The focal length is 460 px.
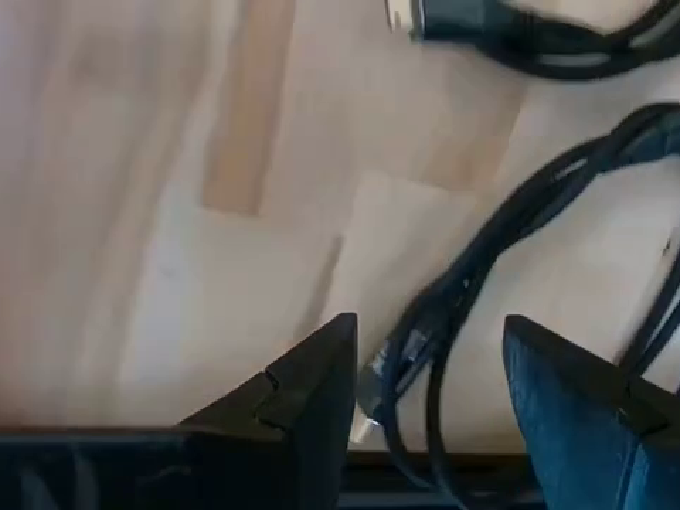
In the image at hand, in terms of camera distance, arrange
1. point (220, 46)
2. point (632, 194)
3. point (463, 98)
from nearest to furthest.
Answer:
point (220, 46)
point (463, 98)
point (632, 194)

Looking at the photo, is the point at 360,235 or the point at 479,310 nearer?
the point at 360,235

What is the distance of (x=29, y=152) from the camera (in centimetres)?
12.6

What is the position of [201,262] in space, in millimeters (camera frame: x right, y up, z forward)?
(-42, -2, 146)

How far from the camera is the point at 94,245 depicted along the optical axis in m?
0.14

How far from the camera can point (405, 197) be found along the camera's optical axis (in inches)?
6.11

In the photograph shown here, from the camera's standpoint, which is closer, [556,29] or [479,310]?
[556,29]

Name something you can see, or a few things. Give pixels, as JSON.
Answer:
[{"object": "doubled black cable", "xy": [541, 203]}]

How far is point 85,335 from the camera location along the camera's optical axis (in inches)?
5.72

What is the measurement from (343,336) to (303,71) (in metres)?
0.08

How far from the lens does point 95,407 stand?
0.505 ft

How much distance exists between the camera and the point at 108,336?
0.15m

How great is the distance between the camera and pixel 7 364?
14.3 cm

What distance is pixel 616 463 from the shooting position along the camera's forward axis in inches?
2.23

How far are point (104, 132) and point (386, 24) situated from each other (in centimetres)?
8.4

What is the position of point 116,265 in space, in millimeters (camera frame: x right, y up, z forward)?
(-64, -3, 140)

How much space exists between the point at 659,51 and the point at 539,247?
0.260 ft

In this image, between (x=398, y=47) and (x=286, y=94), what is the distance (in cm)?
3.7
